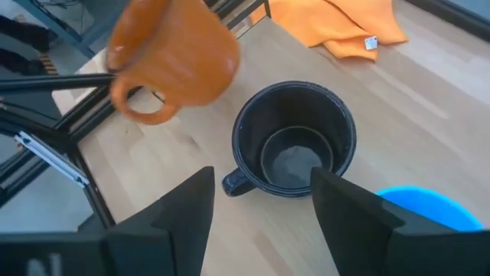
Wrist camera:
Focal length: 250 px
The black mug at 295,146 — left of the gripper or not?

no

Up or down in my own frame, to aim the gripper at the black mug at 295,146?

down

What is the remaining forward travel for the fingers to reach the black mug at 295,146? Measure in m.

0.169 m

